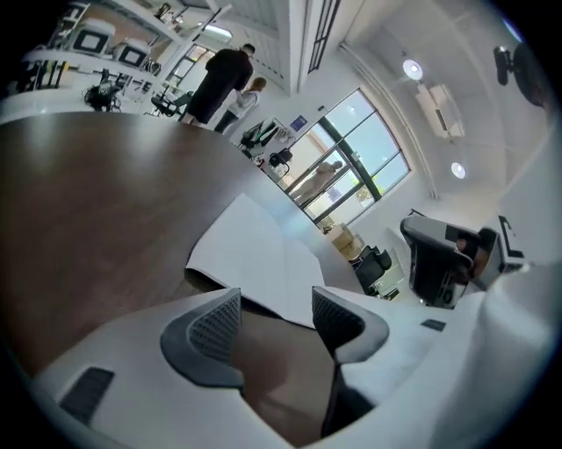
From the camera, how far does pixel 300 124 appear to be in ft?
10.884

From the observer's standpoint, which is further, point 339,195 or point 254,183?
point 339,195

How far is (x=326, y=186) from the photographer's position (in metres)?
4.406

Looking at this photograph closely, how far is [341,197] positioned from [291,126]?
293.2 centimetres

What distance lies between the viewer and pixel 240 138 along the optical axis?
3.478m

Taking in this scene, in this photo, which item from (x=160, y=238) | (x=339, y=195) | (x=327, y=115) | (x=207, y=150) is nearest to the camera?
(x=160, y=238)

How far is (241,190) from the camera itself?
393 mm

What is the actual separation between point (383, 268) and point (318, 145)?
3889 millimetres

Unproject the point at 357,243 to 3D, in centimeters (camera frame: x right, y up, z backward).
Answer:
(277.9, -67.5, -430.0)

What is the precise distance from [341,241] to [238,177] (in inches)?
170.92

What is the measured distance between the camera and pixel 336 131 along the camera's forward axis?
3520mm

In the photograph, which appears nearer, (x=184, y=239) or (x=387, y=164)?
(x=184, y=239)

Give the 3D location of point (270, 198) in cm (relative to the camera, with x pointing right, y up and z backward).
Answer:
(-3.5, 10.3, -52.1)

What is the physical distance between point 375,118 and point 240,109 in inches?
177.33

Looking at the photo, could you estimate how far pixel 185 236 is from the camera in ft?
0.600

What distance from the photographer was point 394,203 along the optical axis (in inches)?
160.81

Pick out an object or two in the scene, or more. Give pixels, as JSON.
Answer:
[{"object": "notebook", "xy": [255, 250]}]

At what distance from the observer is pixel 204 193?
26.5 centimetres
